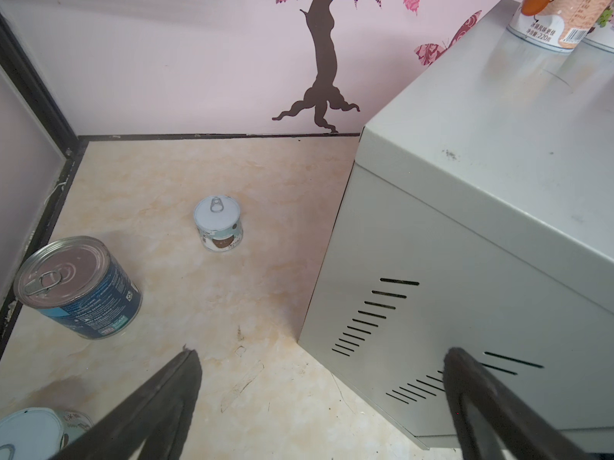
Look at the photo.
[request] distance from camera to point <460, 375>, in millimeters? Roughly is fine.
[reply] Close to 84 mm.
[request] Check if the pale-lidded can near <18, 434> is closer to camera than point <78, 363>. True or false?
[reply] true
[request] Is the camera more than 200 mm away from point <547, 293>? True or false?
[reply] false
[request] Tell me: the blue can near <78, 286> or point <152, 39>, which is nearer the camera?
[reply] Should be the blue can near <78, 286>.
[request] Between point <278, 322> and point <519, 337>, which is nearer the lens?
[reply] Point <519, 337> is closest.
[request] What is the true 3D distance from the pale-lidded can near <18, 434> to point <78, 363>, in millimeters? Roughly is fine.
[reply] 92 mm or so.
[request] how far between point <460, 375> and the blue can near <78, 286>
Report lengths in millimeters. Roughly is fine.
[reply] Just about 377 mm.
